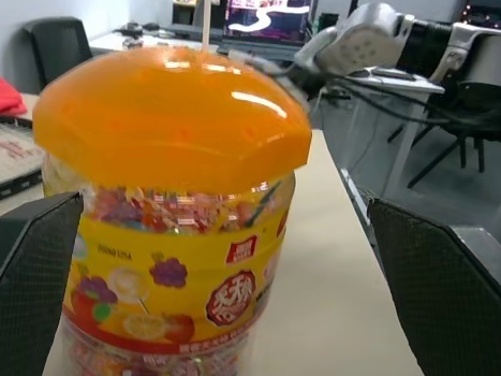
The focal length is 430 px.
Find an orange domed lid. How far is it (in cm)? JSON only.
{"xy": [170, 117], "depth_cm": 15.9}
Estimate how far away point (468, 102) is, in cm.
38.7
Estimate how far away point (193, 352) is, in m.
0.201
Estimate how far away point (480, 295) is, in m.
0.065
